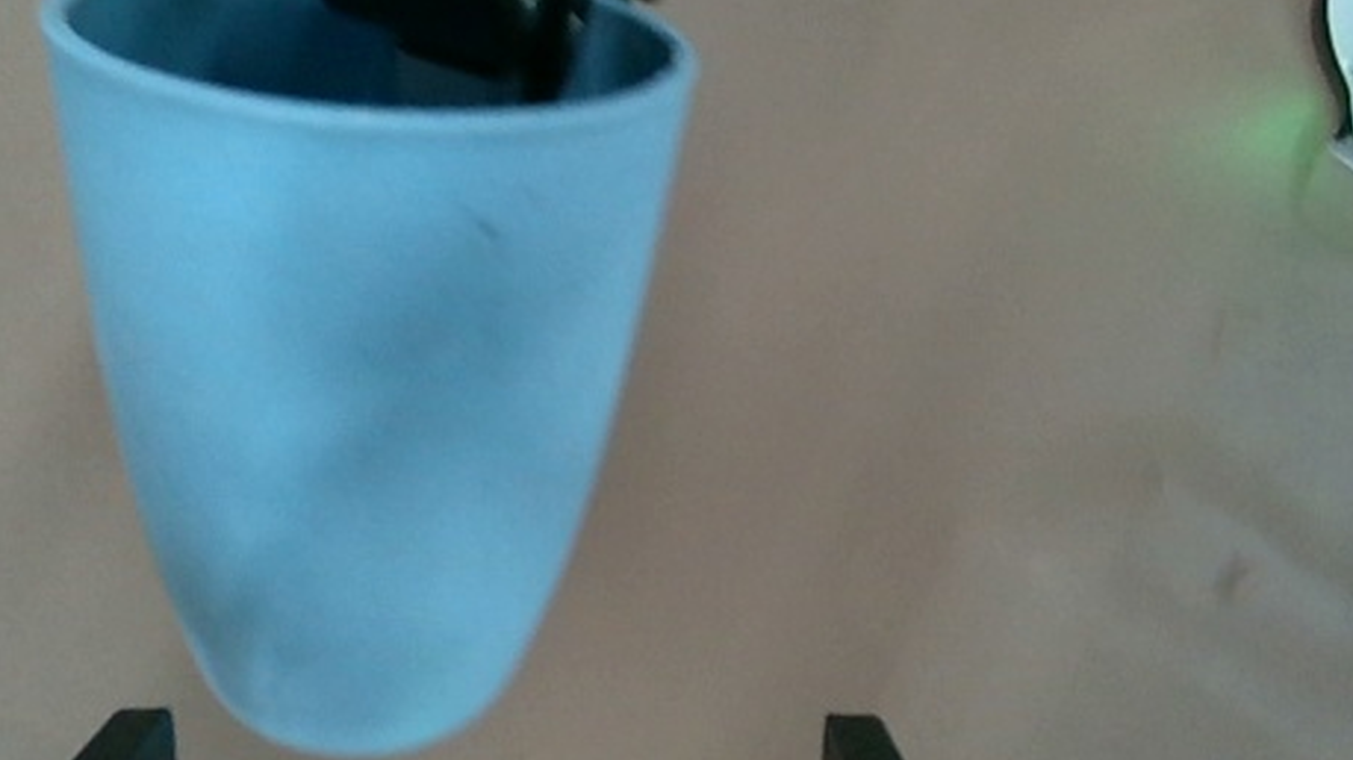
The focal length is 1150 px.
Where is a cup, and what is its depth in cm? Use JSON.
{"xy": [366, 296], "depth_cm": 12.7}
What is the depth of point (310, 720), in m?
0.161
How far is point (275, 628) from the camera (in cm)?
15.3
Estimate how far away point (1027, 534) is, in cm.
63.5
